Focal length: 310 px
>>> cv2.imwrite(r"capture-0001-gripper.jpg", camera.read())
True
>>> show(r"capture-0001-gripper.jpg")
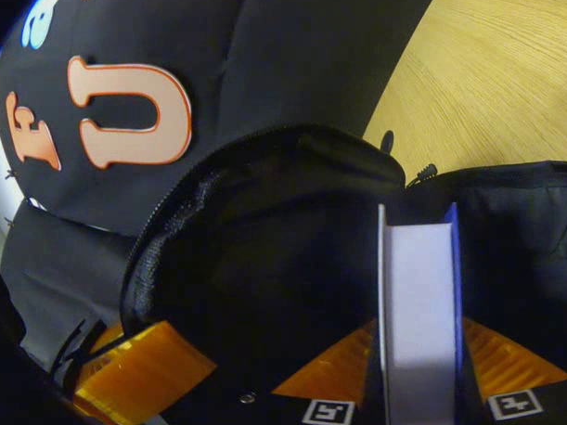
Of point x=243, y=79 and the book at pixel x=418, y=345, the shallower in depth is the book at pixel x=418, y=345.
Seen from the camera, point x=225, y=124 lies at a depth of 57.7cm.
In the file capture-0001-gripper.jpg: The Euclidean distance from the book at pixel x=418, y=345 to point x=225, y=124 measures 57.1cm.
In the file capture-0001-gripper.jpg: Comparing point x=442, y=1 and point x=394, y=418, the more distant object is point x=442, y=1.
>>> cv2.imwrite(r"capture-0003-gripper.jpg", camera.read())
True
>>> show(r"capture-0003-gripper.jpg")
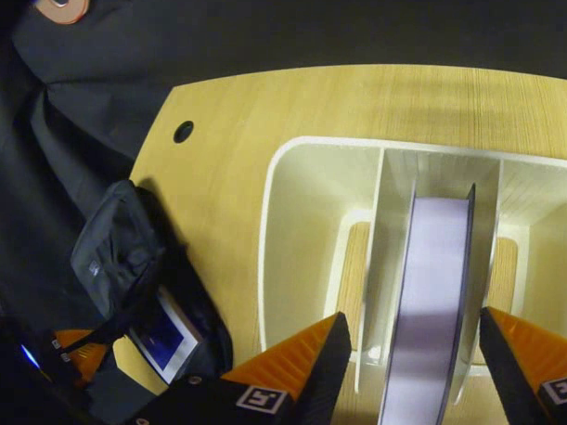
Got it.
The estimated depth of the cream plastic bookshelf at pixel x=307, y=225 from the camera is 29.5cm.
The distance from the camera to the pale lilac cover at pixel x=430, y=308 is 10.4cm.
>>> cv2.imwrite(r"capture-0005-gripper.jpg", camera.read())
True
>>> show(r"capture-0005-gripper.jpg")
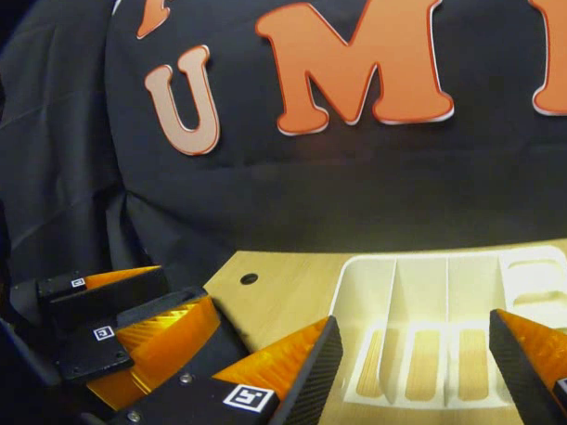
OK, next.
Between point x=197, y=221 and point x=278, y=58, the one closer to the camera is point x=278, y=58.
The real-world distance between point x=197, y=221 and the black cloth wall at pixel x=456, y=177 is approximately 73.5cm.
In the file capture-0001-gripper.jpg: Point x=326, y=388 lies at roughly 8.5cm from the camera.
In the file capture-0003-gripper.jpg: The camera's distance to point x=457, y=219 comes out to 10.8cm.
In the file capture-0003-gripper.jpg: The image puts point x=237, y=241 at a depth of 42.7cm.
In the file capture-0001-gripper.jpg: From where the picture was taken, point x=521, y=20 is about 17.1cm away.
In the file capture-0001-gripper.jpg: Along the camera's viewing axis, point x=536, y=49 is 16.1cm out.
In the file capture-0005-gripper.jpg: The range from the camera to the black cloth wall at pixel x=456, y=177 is 48.2cm.
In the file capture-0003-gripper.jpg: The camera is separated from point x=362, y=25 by 28.8cm.
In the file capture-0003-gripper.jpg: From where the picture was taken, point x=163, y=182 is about 55.6cm away.
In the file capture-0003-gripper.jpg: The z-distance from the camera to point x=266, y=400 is 7.5cm.
